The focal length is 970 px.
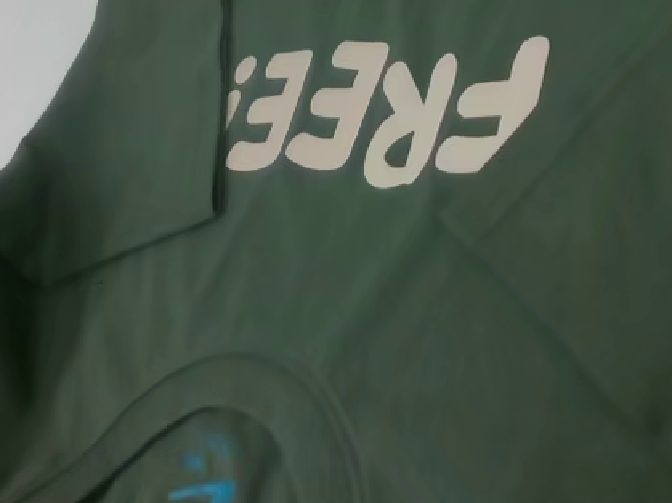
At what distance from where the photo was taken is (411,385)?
29.1cm

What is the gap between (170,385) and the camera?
14.79 inches

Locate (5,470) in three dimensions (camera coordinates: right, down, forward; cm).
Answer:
(-14.1, 9.3, 43.0)

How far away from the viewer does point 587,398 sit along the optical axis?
0.247 metres

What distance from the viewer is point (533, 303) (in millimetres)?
270

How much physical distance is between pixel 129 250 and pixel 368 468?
0.621 ft

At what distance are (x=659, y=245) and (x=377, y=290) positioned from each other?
0.324ft

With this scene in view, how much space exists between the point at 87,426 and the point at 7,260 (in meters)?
0.120

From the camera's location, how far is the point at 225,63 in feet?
1.444

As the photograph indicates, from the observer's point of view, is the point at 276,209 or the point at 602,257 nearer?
the point at 602,257

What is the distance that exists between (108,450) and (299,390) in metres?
0.105

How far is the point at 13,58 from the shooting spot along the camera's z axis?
24.79 inches

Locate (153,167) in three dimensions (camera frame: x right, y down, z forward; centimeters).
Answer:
(-8.3, -3.9, 44.7)

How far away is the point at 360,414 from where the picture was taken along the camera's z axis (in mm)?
301

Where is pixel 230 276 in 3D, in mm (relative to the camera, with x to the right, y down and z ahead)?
(-41, 10, 377)

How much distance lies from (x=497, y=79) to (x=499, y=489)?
5.18 inches

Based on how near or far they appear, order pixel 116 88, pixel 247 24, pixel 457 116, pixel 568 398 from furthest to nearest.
pixel 116 88 > pixel 247 24 > pixel 457 116 > pixel 568 398

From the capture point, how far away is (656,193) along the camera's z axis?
25.4 cm

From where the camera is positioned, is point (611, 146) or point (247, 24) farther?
point (247, 24)

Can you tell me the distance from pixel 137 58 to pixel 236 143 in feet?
0.378

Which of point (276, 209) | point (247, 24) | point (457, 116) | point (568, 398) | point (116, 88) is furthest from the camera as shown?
point (116, 88)

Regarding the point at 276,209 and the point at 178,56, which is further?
the point at 178,56

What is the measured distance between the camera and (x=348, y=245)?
33.5 centimetres
